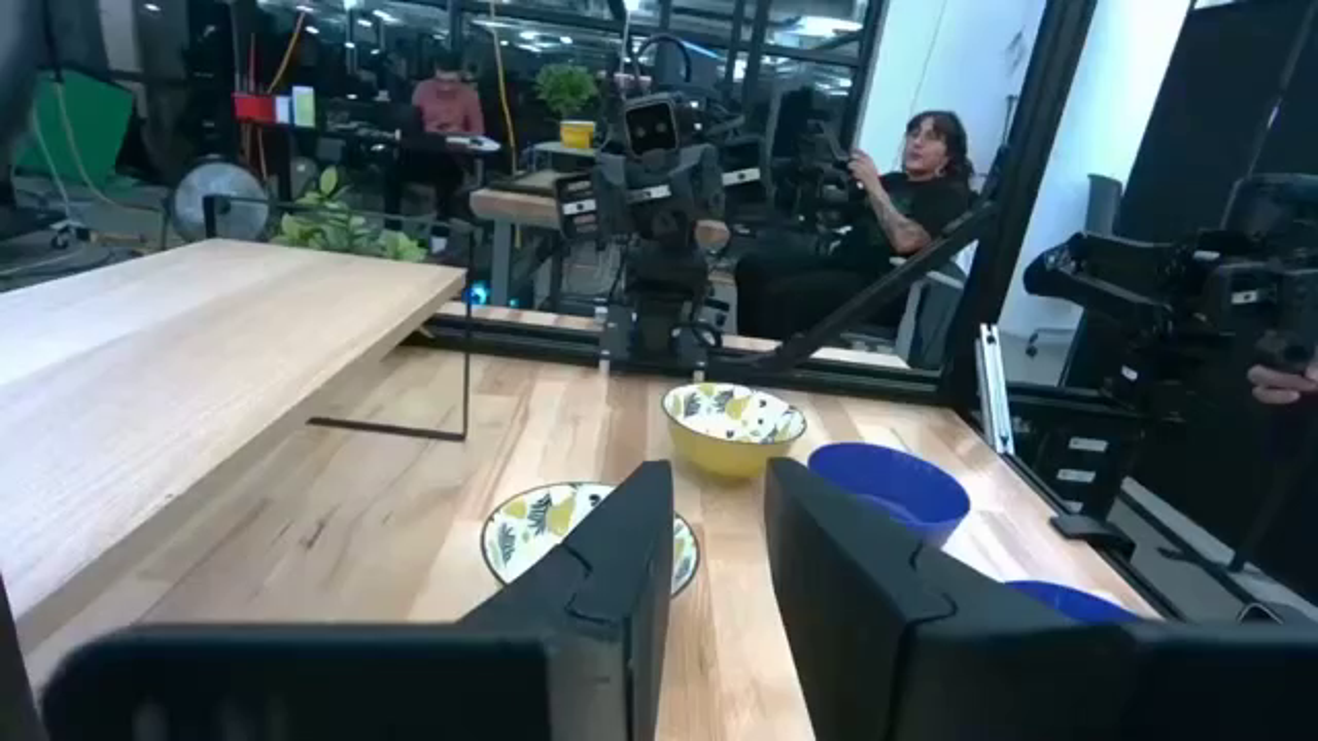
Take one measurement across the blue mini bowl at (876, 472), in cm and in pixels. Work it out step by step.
Actual span ~ 11.1 cm
Edges: (836, 445), (960, 522)
Apparent span = sqrt((960 - 836)**2 + (522 - 445)**2) = 146 px
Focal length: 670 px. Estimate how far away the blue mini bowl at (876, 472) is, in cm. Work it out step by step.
Depth = focal length * actual span / apparent span = 670 * 11.1 / 146 = 50.9 cm
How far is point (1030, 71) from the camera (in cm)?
69.5
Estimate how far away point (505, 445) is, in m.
0.587
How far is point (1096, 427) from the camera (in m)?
0.817
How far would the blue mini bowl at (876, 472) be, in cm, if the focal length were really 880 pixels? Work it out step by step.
Depth = focal length * actual span / apparent span = 880 * 11.1 / 146 = 66.9 cm
